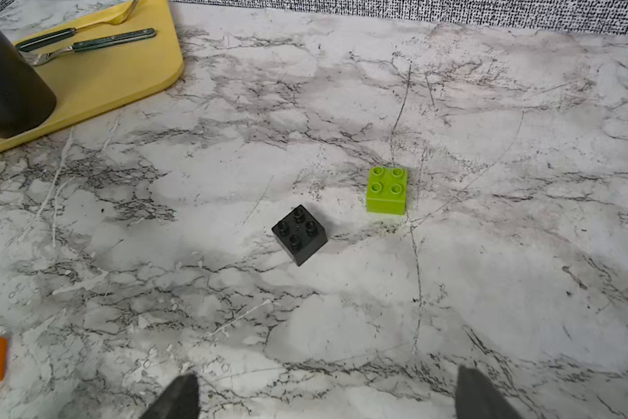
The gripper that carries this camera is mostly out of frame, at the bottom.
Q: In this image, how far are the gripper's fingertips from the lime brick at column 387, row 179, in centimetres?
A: 23.1 cm.
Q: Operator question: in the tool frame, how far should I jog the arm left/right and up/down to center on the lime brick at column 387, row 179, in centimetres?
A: Right 5.0 cm, down 4.7 cm.
